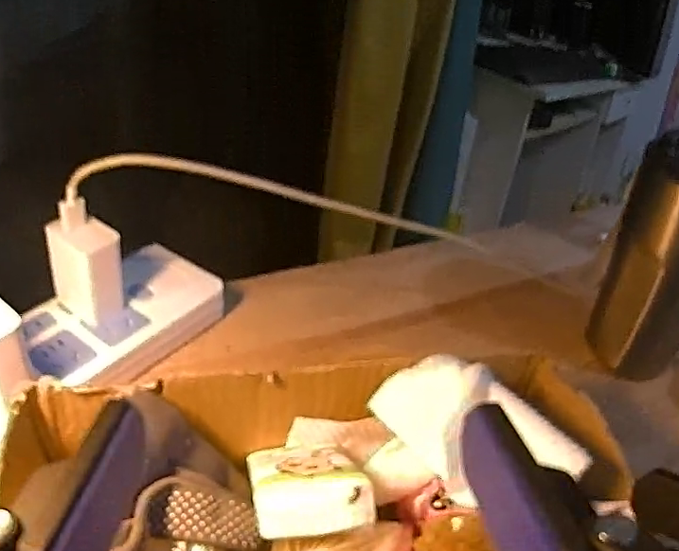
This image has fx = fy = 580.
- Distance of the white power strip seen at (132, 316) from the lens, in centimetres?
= 33.5
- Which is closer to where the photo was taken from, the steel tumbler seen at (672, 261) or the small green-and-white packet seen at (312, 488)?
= small green-and-white packet
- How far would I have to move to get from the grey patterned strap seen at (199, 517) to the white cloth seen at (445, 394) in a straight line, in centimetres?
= 11.6
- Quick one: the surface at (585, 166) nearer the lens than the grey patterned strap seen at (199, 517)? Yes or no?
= no
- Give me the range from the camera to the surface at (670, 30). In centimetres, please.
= 144.3
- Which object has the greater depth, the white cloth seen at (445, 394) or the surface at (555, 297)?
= surface at (555, 297)
